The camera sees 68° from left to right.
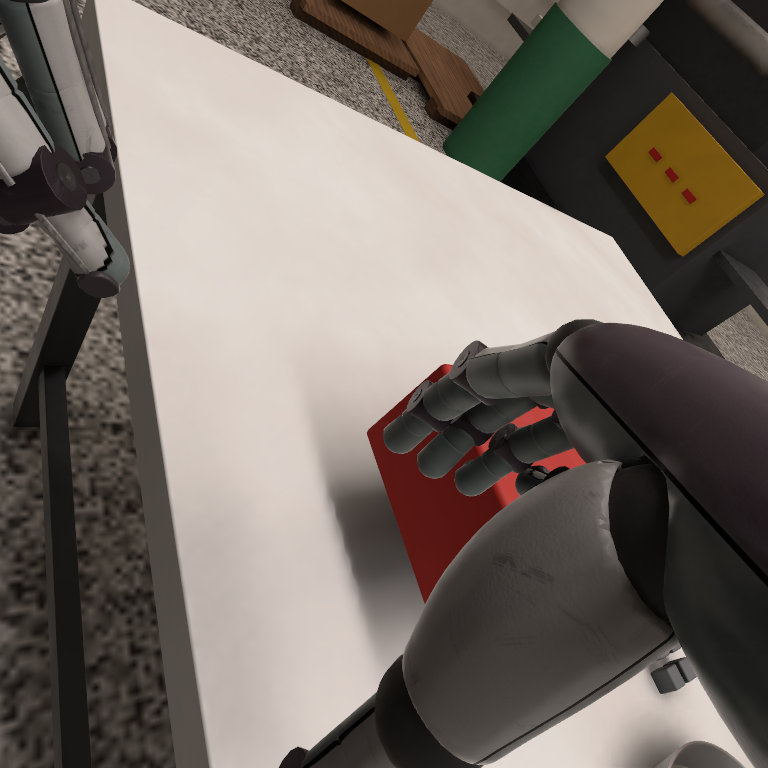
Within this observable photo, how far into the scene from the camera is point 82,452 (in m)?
1.22

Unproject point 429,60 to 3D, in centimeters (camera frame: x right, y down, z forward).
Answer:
(34.9, -248.0, 431.6)

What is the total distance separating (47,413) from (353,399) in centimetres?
73.3

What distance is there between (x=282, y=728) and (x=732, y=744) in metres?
0.51

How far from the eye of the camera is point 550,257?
1.08 m

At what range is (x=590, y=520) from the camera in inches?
3.07

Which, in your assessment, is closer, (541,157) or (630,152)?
(630,152)

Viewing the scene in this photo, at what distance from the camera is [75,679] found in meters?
0.80

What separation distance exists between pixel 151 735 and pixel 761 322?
8.01 m

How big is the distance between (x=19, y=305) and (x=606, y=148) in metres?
3.57

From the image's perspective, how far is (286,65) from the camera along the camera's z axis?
300.6 cm

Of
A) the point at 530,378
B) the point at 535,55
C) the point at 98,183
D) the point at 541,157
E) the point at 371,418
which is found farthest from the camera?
the point at 541,157

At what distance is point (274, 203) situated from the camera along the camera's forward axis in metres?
0.63

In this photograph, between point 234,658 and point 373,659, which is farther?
point 373,659

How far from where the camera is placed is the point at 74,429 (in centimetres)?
124.0

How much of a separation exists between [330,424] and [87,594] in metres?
0.87

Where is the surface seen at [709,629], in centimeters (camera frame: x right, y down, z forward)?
(3.6, 2.7, 6.2)

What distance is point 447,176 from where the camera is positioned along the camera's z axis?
3.277ft

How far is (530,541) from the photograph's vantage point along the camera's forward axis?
0.270 ft

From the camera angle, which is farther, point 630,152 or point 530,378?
point 630,152

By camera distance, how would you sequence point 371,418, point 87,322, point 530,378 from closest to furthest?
point 530,378, point 371,418, point 87,322

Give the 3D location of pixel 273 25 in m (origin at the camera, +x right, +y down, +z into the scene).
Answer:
(-0.630, -2.044, 3.209)

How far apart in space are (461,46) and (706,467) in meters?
6.93
